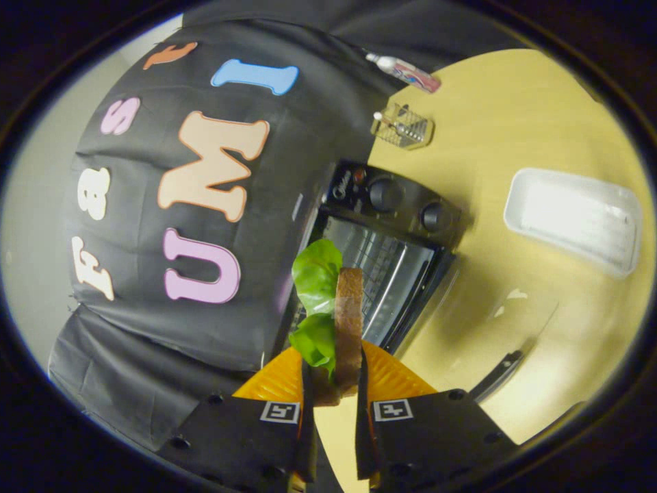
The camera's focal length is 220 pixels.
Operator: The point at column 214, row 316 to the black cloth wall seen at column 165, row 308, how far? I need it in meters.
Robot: 0.225 meters
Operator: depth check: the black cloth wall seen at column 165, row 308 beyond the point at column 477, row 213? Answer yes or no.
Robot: yes
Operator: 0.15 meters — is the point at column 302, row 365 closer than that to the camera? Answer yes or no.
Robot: yes
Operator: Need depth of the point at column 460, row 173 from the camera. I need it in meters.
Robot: 0.301 meters
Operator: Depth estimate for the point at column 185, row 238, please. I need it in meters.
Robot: 0.631 meters
